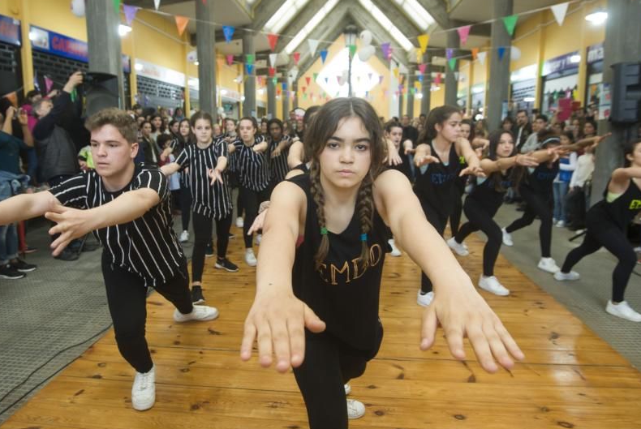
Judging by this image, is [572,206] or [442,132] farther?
[572,206]

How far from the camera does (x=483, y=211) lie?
3786mm

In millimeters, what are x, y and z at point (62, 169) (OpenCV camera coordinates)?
(-2788, -495, 4484)

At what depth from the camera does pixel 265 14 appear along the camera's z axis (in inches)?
599

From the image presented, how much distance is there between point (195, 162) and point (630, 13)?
5860mm

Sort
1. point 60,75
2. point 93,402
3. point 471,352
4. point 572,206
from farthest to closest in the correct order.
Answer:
point 60,75 > point 572,206 > point 471,352 > point 93,402

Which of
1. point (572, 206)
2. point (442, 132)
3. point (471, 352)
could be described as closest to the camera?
point (471, 352)

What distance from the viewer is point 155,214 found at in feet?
7.18

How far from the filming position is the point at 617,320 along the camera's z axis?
133 inches

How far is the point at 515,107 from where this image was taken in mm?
14408

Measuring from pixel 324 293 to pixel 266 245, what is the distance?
15.8 inches

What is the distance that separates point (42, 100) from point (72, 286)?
7.21 ft

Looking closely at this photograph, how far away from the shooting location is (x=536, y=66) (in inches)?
567

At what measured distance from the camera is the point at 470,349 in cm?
283

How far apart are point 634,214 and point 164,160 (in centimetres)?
572

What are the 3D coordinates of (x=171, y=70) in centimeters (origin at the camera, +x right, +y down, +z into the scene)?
(-531, -516, 1467)

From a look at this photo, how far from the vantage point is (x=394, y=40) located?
24921 millimetres

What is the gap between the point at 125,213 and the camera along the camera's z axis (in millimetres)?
1603

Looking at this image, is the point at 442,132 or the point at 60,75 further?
the point at 60,75

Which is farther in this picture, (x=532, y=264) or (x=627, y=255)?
(x=532, y=264)

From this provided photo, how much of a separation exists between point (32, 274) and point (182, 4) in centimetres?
1159

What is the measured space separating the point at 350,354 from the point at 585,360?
198 cm

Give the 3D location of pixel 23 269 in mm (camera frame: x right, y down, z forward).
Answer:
(-3127, 576, 4433)
